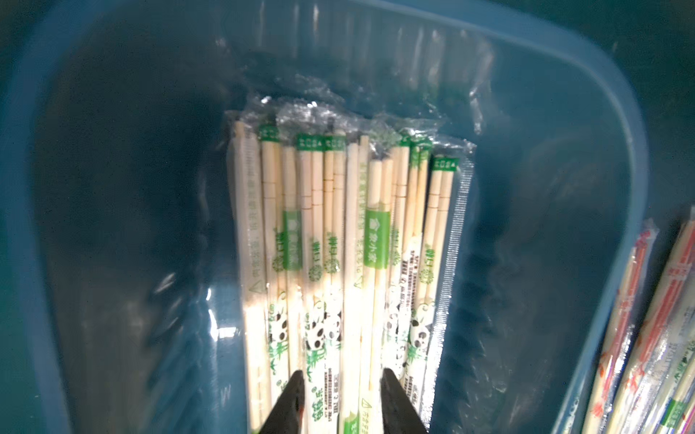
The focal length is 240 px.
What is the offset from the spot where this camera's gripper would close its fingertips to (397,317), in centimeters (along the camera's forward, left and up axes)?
(4.1, -3.0, 0.2)

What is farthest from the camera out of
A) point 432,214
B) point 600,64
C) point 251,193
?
point 432,214

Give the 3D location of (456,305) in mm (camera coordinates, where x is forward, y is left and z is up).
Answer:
(147, -68, -46)

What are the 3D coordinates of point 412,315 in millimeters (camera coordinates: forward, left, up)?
(138, -39, -48)

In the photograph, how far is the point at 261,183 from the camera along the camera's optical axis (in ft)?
0.35

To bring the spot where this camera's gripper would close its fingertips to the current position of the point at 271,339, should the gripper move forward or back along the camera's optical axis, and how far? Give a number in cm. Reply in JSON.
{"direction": "forward", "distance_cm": 2.7}

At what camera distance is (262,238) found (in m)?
0.11

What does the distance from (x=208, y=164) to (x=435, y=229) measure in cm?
11.4

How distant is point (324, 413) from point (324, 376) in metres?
0.02

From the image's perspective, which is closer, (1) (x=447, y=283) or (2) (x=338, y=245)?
(2) (x=338, y=245)

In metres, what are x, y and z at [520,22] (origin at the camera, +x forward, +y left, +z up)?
(0.062, -0.045, 0.049)

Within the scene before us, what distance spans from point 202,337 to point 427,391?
135 millimetres

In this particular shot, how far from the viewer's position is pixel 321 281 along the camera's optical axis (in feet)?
0.40

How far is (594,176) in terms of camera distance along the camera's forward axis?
0.08 meters

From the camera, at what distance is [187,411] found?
0.408 feet

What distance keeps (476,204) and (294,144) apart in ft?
0.33

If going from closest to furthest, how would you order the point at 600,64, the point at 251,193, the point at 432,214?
the point at 600,64 → the point at 251,193 → the point at 432,214

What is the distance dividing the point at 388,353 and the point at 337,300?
1.83 inches

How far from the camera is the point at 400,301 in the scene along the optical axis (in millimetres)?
134

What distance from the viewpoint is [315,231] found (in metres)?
0.11

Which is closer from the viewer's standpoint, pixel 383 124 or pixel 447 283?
pixel 383 124

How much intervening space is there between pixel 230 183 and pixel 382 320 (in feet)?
0.33

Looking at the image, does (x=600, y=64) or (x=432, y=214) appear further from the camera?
(x=432, y=214)

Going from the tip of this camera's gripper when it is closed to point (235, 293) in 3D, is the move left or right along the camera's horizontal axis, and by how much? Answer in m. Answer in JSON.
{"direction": "left", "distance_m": 0.055}

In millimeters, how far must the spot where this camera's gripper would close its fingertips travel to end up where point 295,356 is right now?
44

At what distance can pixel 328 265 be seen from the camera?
120 mm

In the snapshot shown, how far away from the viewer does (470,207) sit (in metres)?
0.14
